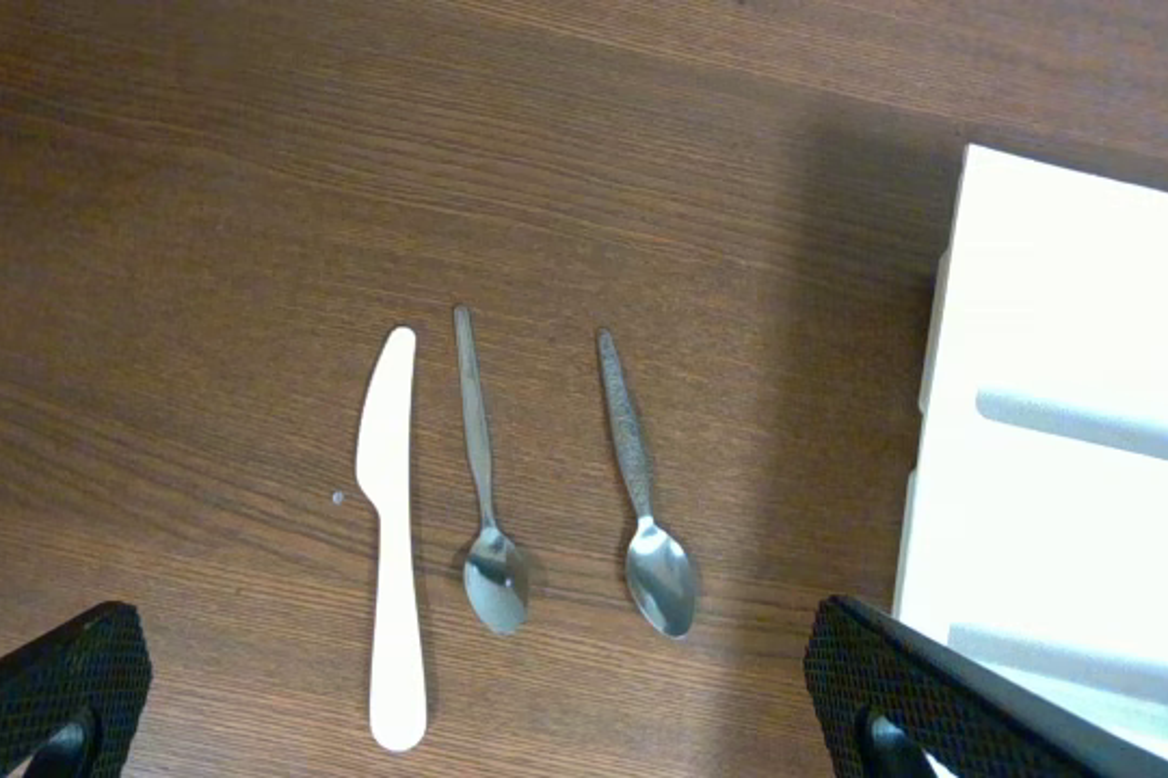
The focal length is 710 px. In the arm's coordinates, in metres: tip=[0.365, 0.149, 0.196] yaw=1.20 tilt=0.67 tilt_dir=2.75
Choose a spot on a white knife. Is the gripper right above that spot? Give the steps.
White knife: at (381, 450)
Going straight down, the gripper lands at: (469, 574)
Error right in the image ≈ -0.039 m
Error up in the image ≈ 0.051 m
Image right, in the arm's axes = (cos(yaw), sin(yaw)) = (cos(1.20), sin(1.20)) = (0.362, 0.932)
Image up, in the arm's axes = (-sin(yaw), cos(yaw)) = (-0.932, 0.362)
Move = error right × image right + error up × image up = -0.039 × (0.362, 0.932) + 0.051 × (-0.932, 0.362) = (-0.062, -0.018) m
New position = tip + move = (0.365, 0.149) + (-0.062, -0.018) = (0.303, 0.131) m
Distance to move = √((-0.062)² + (-0.018)²) = 0.065 m
Lined up (within 0.02 m)? 0.065 ≥ 0.02, so no
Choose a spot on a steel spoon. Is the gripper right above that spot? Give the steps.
Steel spoon: at (660, 569)
Going straight down, the gripper lands at: (469, 574)
Error right in the image ≈ 0.081 m
Error up in the image ≈ 0.002 m
Image right, in the arm's axes = (cos(yaw), sin(yaw)) = (cos(1.20), sin(1.20)) = (0.362, 0.932)
Image up, in the arm's axes = (-sin(yaw), cos(yaw)) = (-0.932, 0.362)
Move = error right × image right + error up × image up = 0.081 × (0.362, 0.932) + 0.002 × (-0.932, 0.362) = (0.027, 0.076) m
New position = tip + move = (0.365, 0.149) + (0.027, 0.076) = (0.392, 0.225) m
Distance to move = √(0.027² + 0.076²) = 0.081 m
Lined up (within 0.02 m)? 0.081 ≥ 0.02, so no
